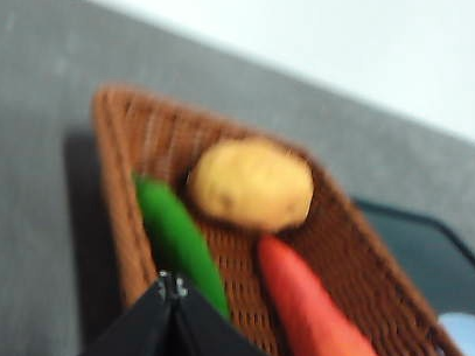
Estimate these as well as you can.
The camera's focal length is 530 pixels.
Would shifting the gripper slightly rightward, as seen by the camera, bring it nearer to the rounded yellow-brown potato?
Yes.
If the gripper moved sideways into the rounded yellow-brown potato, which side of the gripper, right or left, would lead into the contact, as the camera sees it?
Right.
